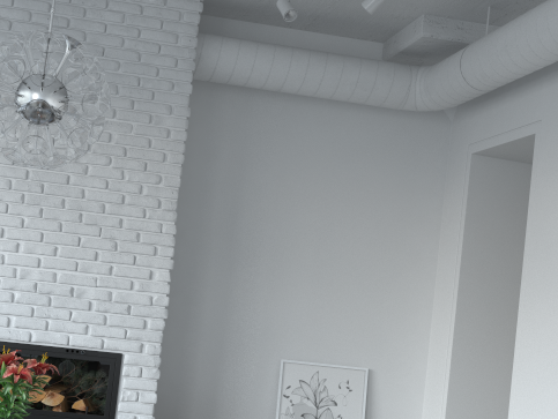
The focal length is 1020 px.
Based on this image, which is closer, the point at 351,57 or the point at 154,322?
the point at 154,322

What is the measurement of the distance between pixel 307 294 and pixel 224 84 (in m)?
1.59

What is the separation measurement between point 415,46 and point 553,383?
8.35ft

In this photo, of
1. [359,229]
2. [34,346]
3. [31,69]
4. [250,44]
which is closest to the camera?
[31,69]

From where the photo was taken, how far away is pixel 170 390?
6.98 meters

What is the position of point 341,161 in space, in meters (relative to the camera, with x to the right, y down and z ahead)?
(0.44, -0.34, 7.38)

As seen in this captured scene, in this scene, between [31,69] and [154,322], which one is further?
[154,322]

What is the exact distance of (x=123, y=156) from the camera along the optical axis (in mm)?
6443

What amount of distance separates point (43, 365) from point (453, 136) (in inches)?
169

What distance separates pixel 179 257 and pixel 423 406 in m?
2.06

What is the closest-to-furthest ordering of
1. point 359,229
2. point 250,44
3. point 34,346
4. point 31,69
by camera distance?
point 31,69 < point 34,346 < point 250,44 < point 359,229

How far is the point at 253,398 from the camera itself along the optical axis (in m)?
7.11

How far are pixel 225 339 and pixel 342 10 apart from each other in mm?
2363

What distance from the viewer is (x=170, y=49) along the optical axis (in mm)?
6556

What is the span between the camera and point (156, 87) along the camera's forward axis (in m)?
6.52

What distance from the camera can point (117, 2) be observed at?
651cm

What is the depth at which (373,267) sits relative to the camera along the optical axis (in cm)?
737

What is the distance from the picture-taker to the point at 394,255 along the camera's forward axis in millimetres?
7415

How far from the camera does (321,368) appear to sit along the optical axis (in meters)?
7.20

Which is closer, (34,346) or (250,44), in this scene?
(34,346)

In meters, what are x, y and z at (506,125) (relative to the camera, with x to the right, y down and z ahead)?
(1.45, -0.53, 6.66)

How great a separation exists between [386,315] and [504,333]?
82 cm

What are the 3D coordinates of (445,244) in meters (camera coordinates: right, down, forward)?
(1.18, 0.25, 7.39)
